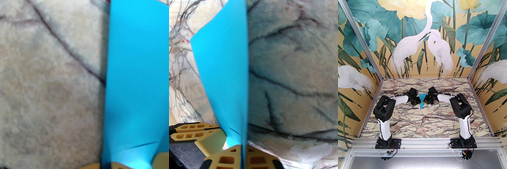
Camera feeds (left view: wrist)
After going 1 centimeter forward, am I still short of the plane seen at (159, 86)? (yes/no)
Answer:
yes
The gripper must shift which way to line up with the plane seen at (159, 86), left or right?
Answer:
right
